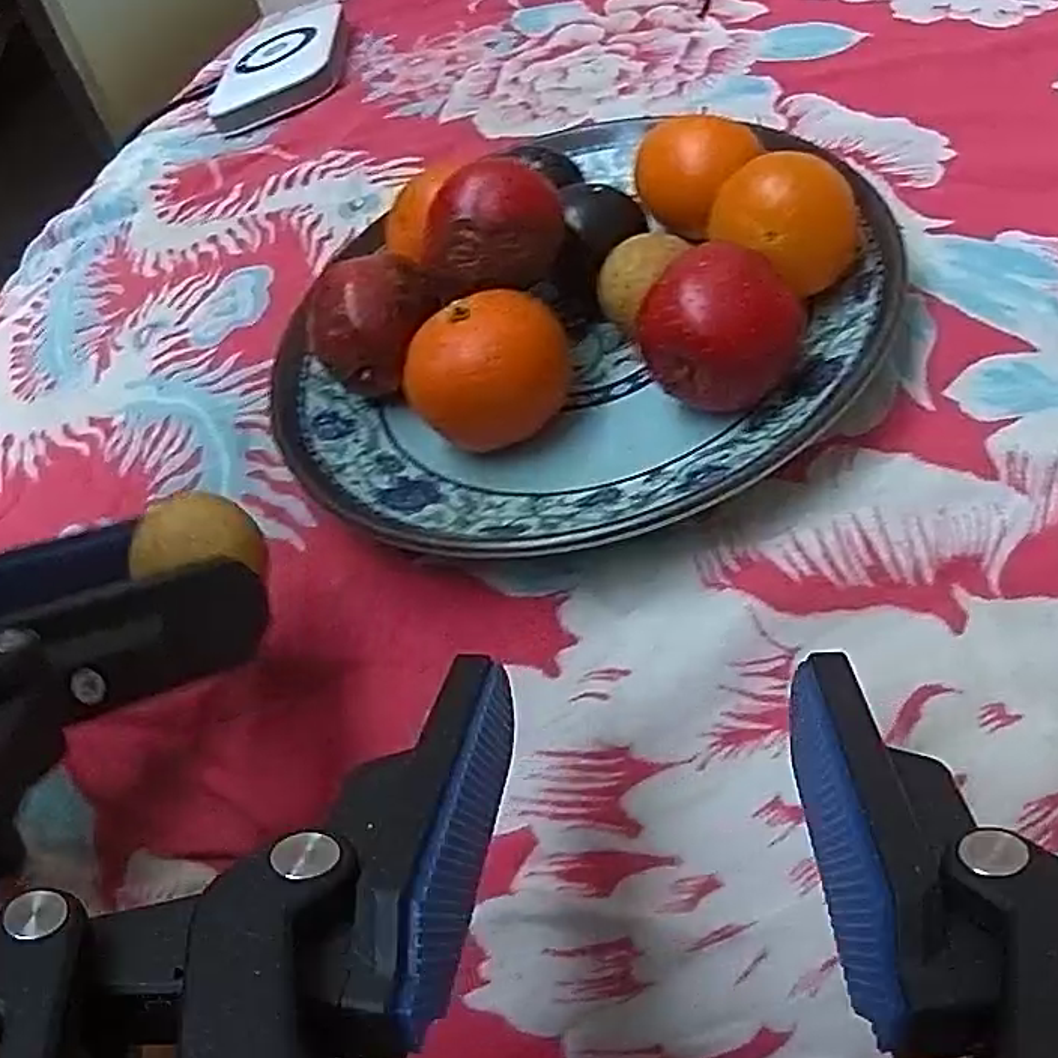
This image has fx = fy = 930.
> In this frame rotated by 180 degrees, is the small yellow fruit at (190, 526) to the right or left of the tan fruit at (633, 262)?
right
> If the tan fruit at (633, 262) and the small yellow fruit at (190, 526) were packed into a tray keeping their left-to-right order from the photo, which end would the tan fruit at (633, 262) go in, left or right?
right
